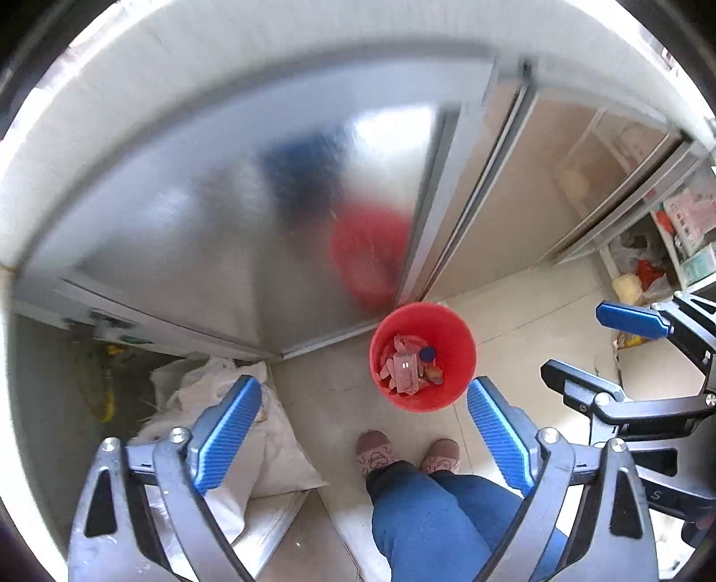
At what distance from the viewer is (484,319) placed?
2.415 feet

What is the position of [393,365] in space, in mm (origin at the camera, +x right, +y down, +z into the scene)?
(78, 153, 646)

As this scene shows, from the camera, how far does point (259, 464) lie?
0.508 meters

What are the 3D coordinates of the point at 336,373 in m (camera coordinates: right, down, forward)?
(-0.065, 0.197, 0.735)

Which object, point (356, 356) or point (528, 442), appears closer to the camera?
point (528, 442)

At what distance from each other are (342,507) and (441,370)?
48.0 cm

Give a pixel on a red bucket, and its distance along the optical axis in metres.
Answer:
[423, 356], 0.652 metres

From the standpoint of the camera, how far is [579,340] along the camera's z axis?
69.6cm

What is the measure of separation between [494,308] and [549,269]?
282mm

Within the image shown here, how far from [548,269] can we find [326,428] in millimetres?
872

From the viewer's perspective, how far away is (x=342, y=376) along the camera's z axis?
73.2cm

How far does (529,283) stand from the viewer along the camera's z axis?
763 mm

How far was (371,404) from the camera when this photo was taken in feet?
2.312

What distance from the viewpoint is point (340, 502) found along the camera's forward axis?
61.5cm

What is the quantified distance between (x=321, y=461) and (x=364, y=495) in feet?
0.513

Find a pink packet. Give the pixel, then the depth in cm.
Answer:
(402, 370), 63.7 cm

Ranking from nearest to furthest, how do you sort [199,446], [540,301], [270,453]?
[199,446], [270,453], [540,301]

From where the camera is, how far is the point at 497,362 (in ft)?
2.286

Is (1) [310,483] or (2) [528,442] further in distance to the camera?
(1) [310,483]
